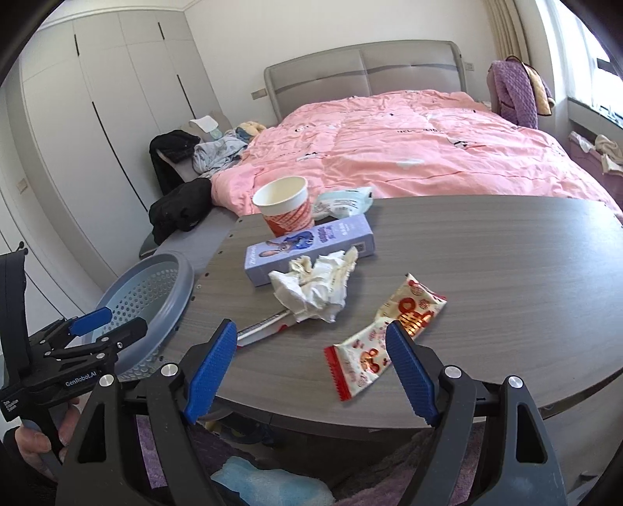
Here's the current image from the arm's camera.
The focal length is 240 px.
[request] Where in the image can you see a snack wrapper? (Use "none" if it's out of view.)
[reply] 370,352
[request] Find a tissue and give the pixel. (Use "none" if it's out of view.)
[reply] 315,284
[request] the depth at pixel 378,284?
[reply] roughly 0.242 metres
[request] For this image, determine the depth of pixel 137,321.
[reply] roughly 0.161 metres
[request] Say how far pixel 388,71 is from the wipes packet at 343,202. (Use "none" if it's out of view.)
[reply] roughly 2.112 metres
